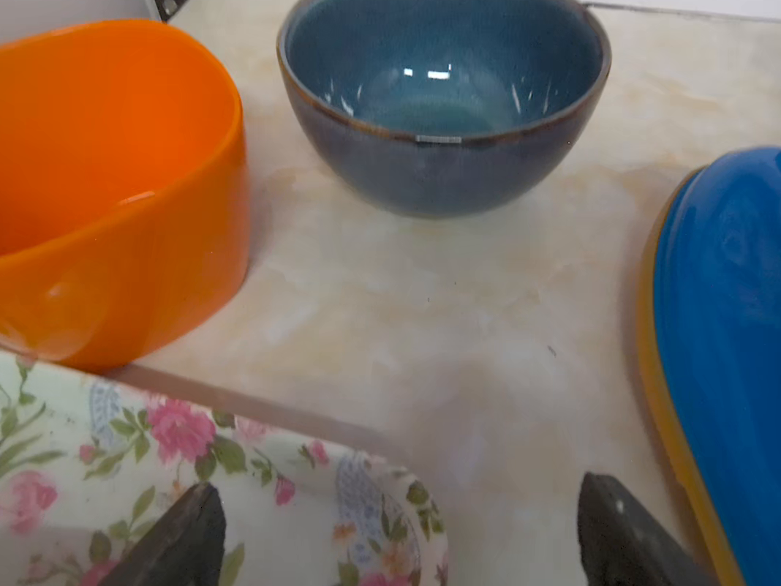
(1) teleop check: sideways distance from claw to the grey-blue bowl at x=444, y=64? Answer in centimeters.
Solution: Right by 2.8 centimeters.
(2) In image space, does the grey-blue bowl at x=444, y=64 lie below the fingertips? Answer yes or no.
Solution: No.
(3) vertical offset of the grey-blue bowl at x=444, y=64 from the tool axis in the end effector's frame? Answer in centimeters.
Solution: Up by 4.4 centimeters.
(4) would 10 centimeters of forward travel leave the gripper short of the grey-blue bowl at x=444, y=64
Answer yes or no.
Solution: Yes.
